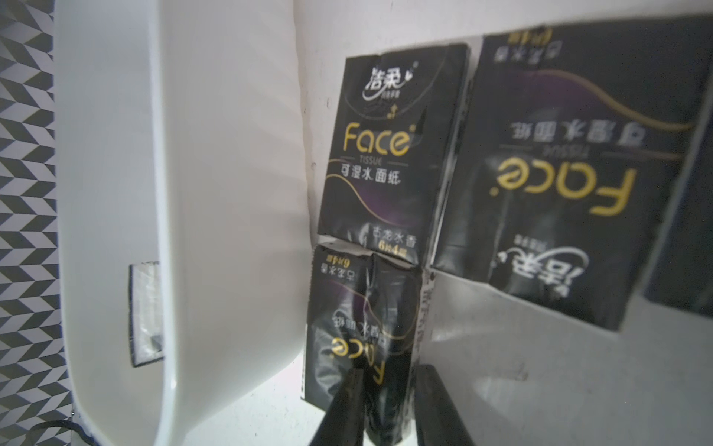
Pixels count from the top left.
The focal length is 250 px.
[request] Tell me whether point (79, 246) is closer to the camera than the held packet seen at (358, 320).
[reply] nope
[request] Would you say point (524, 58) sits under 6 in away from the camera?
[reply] yep
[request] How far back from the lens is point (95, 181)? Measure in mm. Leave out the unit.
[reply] 169
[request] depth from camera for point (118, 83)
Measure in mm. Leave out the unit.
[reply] 175
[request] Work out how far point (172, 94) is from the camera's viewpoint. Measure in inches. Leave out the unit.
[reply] 2.6
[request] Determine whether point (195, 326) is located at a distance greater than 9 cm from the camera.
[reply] nope
